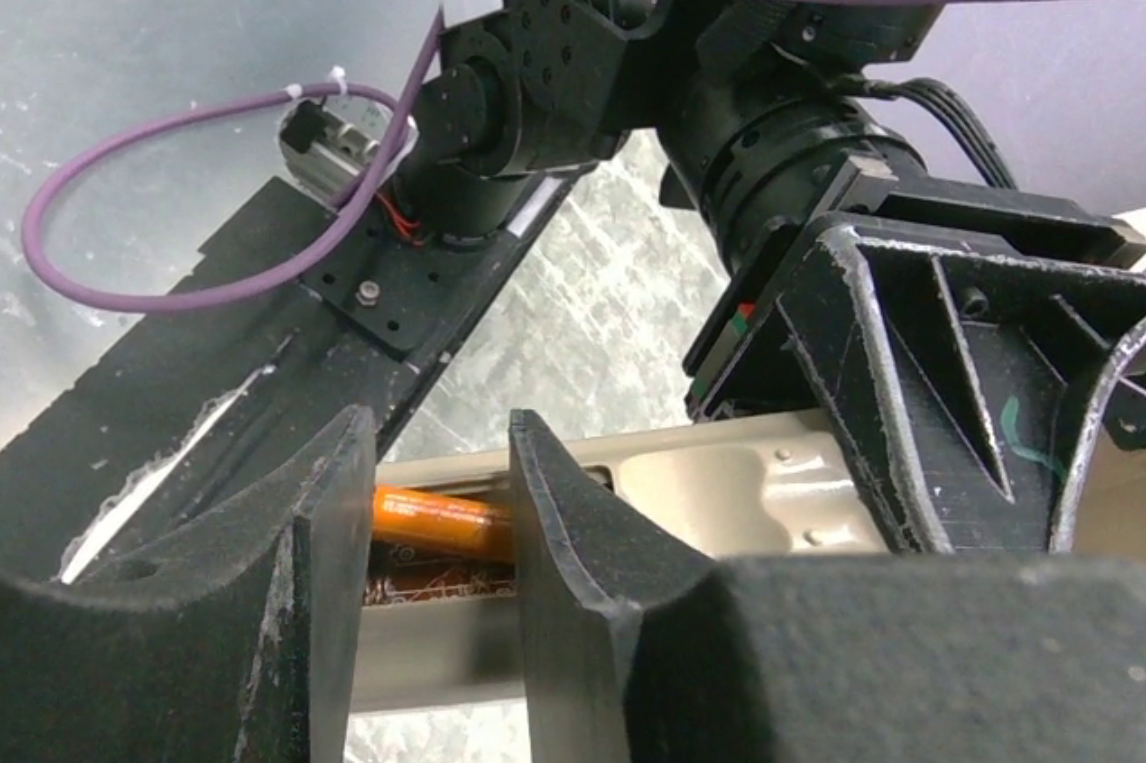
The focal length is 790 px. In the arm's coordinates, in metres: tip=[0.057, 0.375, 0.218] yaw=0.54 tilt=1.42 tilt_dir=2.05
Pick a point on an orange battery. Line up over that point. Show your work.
Orange battery: pixel (437, 523)
Spot straight below the gripper: (422, 450)
Offset right in the picture ≈ -0.001 m
Offset up in the picture ≈ -0.018 m
Picture right, in the arm's axes = (cos(yaw), sin(yaw)) = (cos(0.54), sin(0.54)) = (0.858, 0.514)
Picture up, in the arm's axes = (-sin(yaw), cos(yaw)) = (-0.514, 0.858)
Move = offset right × picture right + offset up × picture up = -0.001 × (0.858, 0.514) + (-0.018) × (-0.514, 0.858) = (0.008, -0.016) m
Target = tip + move = (0.057, 0.375) + (0.008, -0.016) = (0.065, 0.359) m
Distance to move = √(0.008² + (-0.016)²) = 0.018 m
Already lined up (within 0.02 m)? 0.018 < 0.02, so yes
